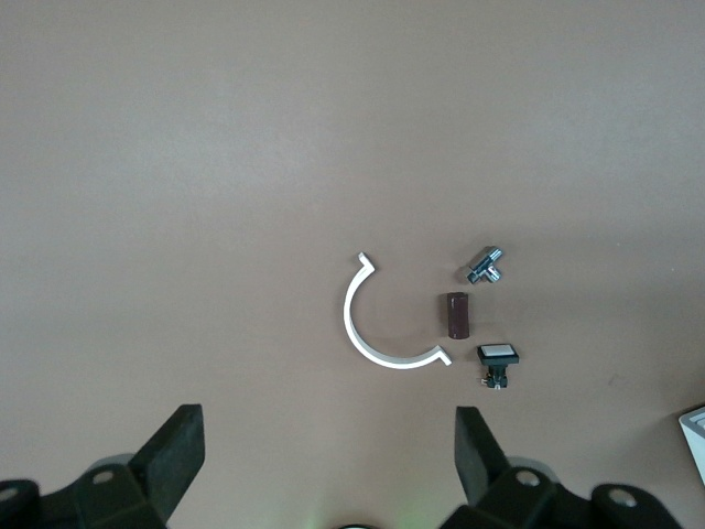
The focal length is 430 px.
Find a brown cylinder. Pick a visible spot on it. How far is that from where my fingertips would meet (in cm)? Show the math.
Where the fingertips would meet: pixel (329, 430), depth ≈ 16.4 cm
Brown cylinder: pixel (458, 311), depth ≈ 58.4 cm
Ahead = object depth - fingertip depth = 58.4 - 16.4 = 42.0 cm
Right of the fingertips ≈ 15.1 cm
Down from the fingertips ≈ -0.5 cm
Total distance = sqrt(ahead^2 + right^2 + down^2) = sqrt(42.0^2 + 15.1^2 + (-0.5)^2) = 44.6 cm
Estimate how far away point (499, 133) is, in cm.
56.3
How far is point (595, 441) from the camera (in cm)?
63.8
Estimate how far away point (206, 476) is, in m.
0.672
